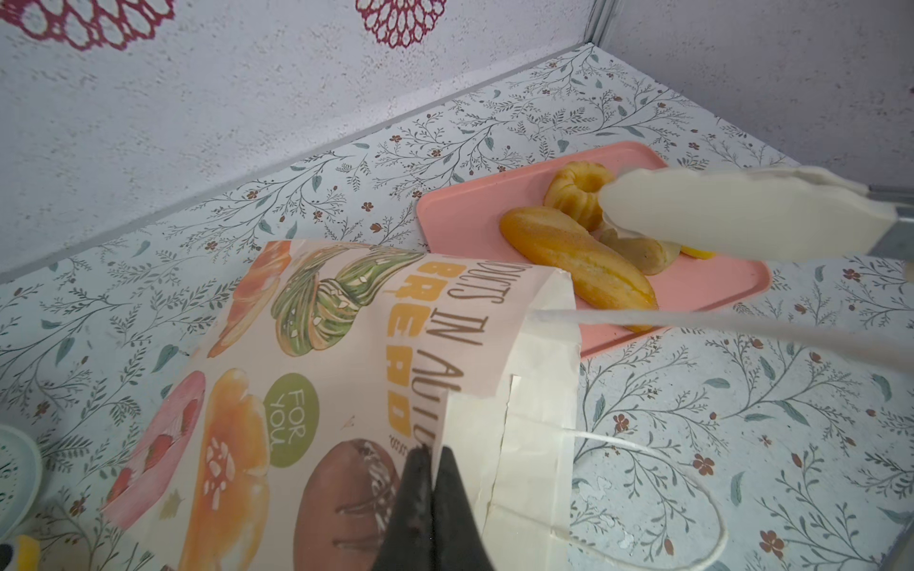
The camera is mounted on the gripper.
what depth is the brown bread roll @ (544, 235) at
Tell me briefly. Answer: Roughly 14.7 inches from the viewpoint.
